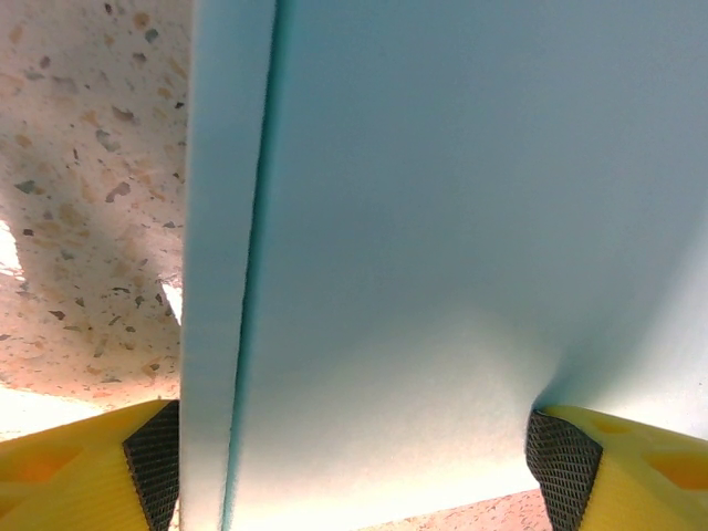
Q: What's the camera depth reading for the surface at (x=660, y=259), in cm?
A: 7.4 cm.
Q: What's the camera depth reading for the surface at (x=529, y=360), in cm?
A: 7.9 cm.
Q: What's the camera depth reading for the surface at (x=639, y=132), in cm?
A: 6.0 cm.
